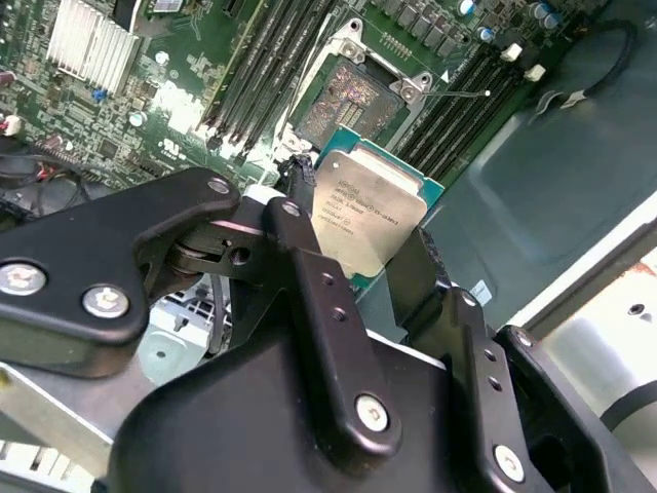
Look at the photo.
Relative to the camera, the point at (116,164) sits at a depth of 29.6 cm.
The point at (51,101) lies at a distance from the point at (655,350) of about 47.8 cm.
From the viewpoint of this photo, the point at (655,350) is 31.1 cm away.
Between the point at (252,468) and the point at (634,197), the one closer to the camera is the point at (252,468).
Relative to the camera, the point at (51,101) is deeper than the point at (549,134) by 3.8 cm.
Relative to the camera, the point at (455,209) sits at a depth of 28.1 cm.
